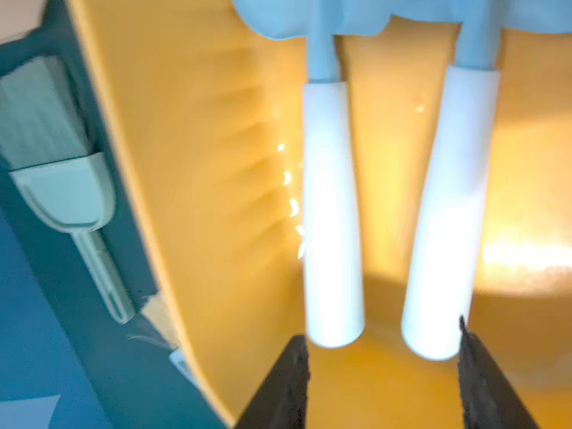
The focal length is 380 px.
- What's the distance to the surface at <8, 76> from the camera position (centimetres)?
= 30.0
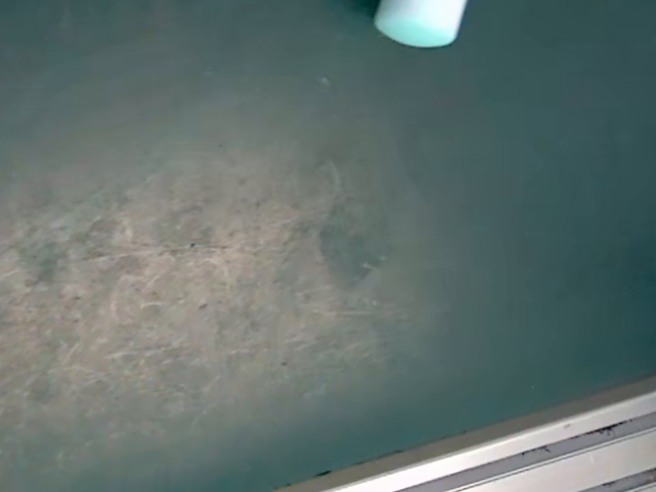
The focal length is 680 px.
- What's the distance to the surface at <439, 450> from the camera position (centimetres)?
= 34.8
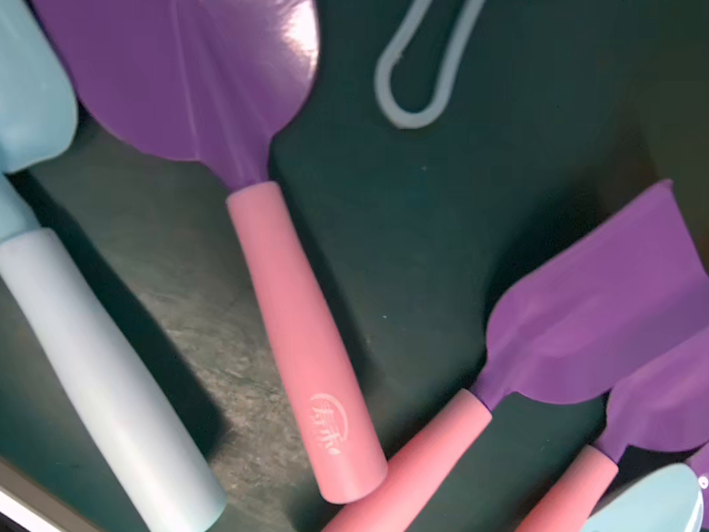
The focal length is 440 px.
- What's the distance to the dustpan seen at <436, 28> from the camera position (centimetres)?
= 14.9
